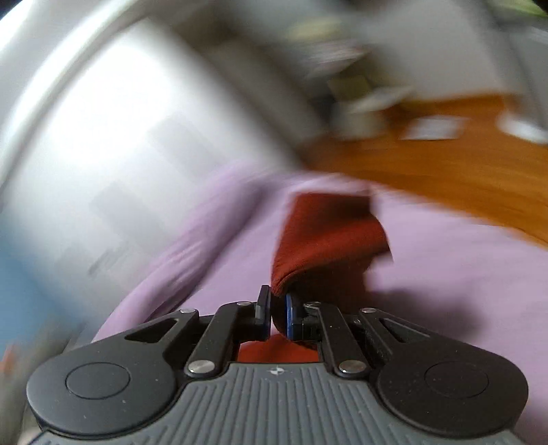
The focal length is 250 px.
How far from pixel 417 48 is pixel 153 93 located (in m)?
1.991

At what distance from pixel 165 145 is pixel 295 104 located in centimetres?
203.5

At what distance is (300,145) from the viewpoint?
3.454 metres

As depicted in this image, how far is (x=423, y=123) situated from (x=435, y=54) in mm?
540

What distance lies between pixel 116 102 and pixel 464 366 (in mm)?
2403

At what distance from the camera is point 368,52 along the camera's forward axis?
4.718 ft

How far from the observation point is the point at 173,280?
81.5 centimetres

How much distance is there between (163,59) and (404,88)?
196.1 cm

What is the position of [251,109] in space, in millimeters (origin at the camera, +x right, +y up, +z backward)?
(-353, 1658, -3162)

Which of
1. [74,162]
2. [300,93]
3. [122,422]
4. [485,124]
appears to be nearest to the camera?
[122,422]

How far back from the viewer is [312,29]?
135.4cm

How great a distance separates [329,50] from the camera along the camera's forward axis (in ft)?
4.612

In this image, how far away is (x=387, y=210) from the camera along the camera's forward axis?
385 mm

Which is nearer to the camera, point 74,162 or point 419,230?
point 419,230

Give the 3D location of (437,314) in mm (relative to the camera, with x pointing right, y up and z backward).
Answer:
(160, -83, -209)

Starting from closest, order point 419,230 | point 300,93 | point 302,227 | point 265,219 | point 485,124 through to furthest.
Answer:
point 302,227 < point 419,230 < point 265,219 < point 485,124 < point 300,93

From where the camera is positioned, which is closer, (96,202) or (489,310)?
(489,310)

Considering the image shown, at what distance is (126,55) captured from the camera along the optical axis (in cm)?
152.6

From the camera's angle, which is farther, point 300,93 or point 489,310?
point 300,93

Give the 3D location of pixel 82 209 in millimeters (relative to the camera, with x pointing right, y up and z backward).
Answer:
(-1754, 199, -1783)

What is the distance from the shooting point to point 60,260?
5.974 ft

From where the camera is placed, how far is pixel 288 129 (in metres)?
3.368

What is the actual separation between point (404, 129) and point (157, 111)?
6.387ft
